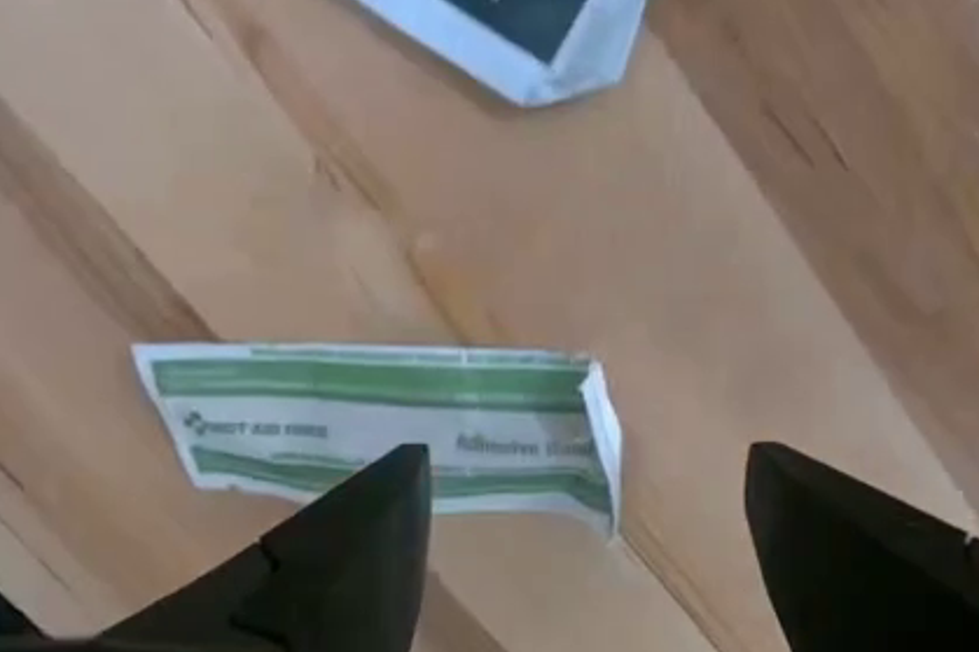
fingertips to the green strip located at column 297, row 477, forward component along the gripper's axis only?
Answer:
2.5cm
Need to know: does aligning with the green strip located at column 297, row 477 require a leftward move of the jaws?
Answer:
yes
